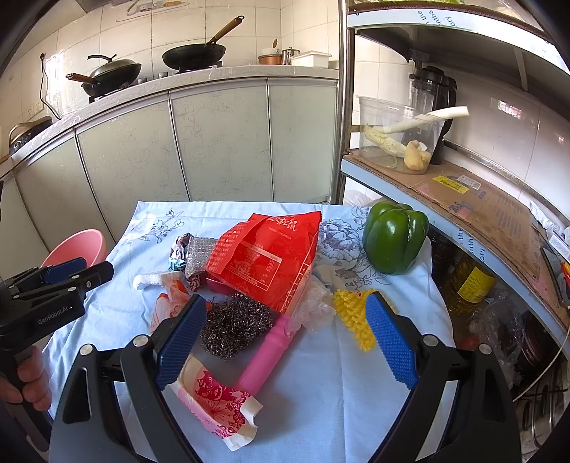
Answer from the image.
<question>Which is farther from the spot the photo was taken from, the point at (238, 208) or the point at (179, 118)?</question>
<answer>the point at (179, 118)</answer>
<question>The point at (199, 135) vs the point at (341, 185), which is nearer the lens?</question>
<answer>the point at (341, 185)</answer>
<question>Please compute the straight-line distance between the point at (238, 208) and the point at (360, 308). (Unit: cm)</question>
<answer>26.4 centimetres</answer>
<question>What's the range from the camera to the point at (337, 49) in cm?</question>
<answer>76.1 centimetres</answer>
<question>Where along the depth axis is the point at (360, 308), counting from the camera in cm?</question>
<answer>18.3 centimetres</answer>
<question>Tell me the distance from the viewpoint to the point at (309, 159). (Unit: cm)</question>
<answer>106.0 centimetres</answer>
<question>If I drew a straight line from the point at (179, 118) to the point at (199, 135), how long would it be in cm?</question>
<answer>10.8 centimetres</answer>
